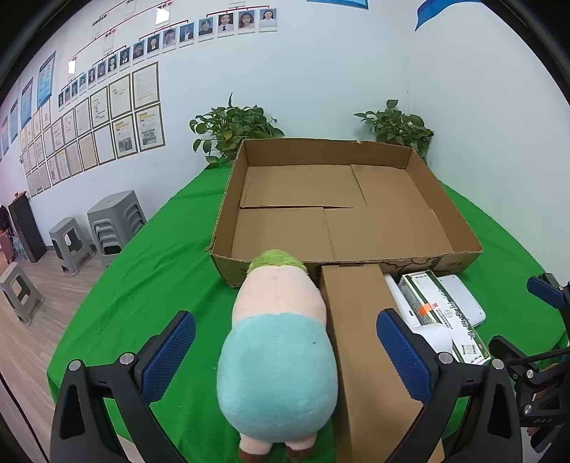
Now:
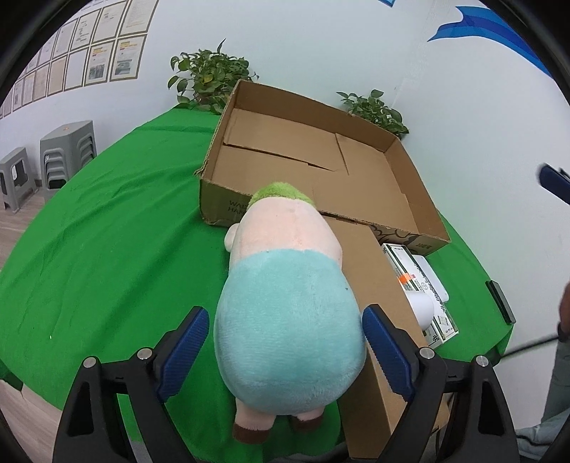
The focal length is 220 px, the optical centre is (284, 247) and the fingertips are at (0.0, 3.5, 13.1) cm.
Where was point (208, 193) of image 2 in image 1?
[221, 265]
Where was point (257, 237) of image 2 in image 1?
[245, 305]
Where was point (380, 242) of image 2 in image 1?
[398, 275]
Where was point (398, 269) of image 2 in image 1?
[417, 301]
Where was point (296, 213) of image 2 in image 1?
[278, 280]
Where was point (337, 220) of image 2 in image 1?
[341, 267]
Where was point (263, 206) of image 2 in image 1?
[253, 277]
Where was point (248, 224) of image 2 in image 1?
[240, 294]
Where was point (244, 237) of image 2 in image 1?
[237, 305]
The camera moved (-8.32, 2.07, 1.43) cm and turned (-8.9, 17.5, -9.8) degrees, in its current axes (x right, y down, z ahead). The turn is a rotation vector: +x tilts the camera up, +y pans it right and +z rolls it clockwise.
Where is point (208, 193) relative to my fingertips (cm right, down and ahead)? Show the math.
Match in image 1: (221, 265)
Lens distortion: small
Corrected for the turn = (221, 265) rotated by (8.9, -17.5, 9.8) degrees = (139, 212)
Shift in x = 139 − 208 = -69 px
Pixels from centre = 139 − 284 = -145 px
Depth = (focal length × move right − pixels from centre × move ahead) ÷ shift = (220 × (-8.32) − (-145) × 1.43) ÷ (-69) = (-1830.4 − (-207.35)) ÷ (-69) = -1623.05 ÷ (-69) = 23.5 cm
Right of the camera ≈ -8.6 cm
Down from the camera ≈ -6.1 cm
Offset = (right, down, depth) − fingertips = (-8.6, -6.1, 23.5) − (0.0, 3.5, 13.1) = (-8.6, -9.6, 10.4) cm
Between the fingers? no
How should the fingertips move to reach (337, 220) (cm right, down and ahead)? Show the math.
Match in image 1: (341, 267)
Lens distortion: small
Corrected for the turn = (341, 267) rotated by (8.9, -17.5, 9.8) degrees = (271, 236)
Shift in x = 271 − 337 = -66 px
Pixels from centre = 271 − 284 = -13 px
Depth = (focal length × move right − pixels from centre × move ahead) ÷ shift = (220 × (-8.32) − (-13) × 1.43) ÷ (-66) = (-1830.4 − (-18.59)) ÷ (-66) = -1811.81 ÷ (-66) = 27.5 cm
Right of the camera ≈ 6.9 cm
Down from the camera ≈ -3.4 cm
Offset = (right, down, depth) − fingertips = (6.9, -3.4, 27.5) − (0.0, 3.5, 13.1) = (6.9, -6.9, 14.4) cm
Between the fingers? no
